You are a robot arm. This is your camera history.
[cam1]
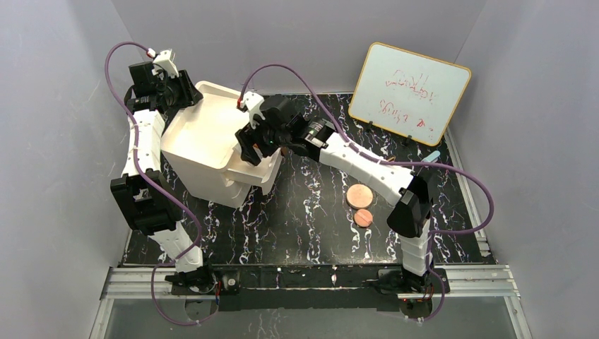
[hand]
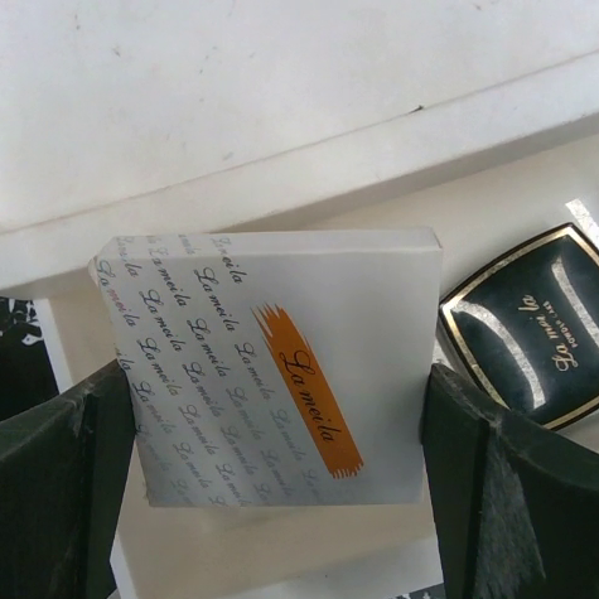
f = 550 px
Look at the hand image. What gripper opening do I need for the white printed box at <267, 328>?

The real-world width of the white printed box at <267, 328> is close to 7.0 cm.

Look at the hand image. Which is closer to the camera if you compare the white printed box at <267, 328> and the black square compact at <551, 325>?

Between the white printed box at <267, 328> and the black square compact at <551, 325>, the one that comes first in depth is the white printed box.

